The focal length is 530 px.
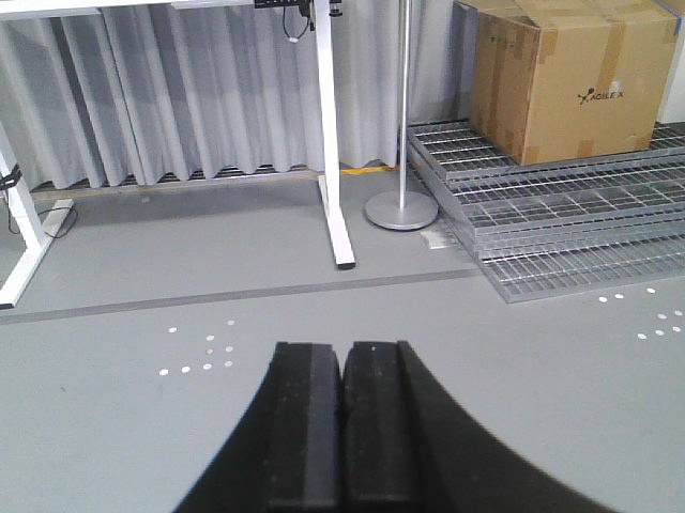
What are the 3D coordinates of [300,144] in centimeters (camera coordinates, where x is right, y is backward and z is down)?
(-18.5, -226.8, -40.1)

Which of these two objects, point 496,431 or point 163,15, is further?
point 163,15

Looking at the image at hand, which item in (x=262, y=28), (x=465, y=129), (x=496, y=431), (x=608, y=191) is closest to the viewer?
(x=496, y=431)

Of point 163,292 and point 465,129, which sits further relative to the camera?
point 465,129

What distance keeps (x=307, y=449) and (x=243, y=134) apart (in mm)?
2165

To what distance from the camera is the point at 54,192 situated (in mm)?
2194

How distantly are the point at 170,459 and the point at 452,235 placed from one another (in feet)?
3.71

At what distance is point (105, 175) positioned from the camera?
2196mm

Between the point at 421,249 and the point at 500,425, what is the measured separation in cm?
72.4

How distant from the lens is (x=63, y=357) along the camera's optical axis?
140.7 cm

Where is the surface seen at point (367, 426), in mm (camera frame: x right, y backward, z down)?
(5, -103, 37)

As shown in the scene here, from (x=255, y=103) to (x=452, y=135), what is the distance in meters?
0.80

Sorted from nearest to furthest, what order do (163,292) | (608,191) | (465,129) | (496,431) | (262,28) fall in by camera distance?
(496,431)
(163,292)
(608,191)
(262,28)
(465,129)

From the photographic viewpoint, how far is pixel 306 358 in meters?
0.12

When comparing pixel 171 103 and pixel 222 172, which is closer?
pixel 171 103

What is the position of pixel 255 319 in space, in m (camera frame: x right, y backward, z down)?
(-0.250, -1.505, 0.231)

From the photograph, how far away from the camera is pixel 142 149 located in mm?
2110

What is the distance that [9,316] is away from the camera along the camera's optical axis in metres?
1.56

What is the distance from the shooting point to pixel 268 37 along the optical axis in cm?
199.7

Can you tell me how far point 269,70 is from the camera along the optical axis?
2.06 meters

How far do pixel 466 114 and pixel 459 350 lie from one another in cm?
141.4

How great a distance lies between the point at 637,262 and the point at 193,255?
4.682 feet

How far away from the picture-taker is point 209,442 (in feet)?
3.81
